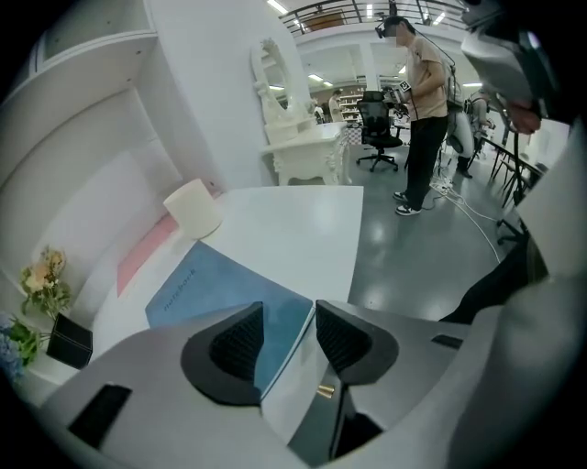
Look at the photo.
I want to know how far the spot at pixel (272, 176) is from the camera.
About 93.5cm.
camera to the spot at pixel (166, 280) distance pls
The spot at pixel (166, 280) sits about 17.0cm away.
Let me know whether the spot at pixel (301, 228) is farther from the camera than 40cm. Return a boolean.
false
Less than 200cm from the camera: is that where the spot at pixel (289, 114) is? Return a boolean.
true
Could you figure out which of the spot at pixel (363, 169) and the spot at pixel (278, 300) is farther away?
The spot at pixel (363, 169) is further.
Find the real distance, not the image one, between the spot at pixel (272, 176) and the spot at pixel (363, 169).
About 161.8cm, straight-line.
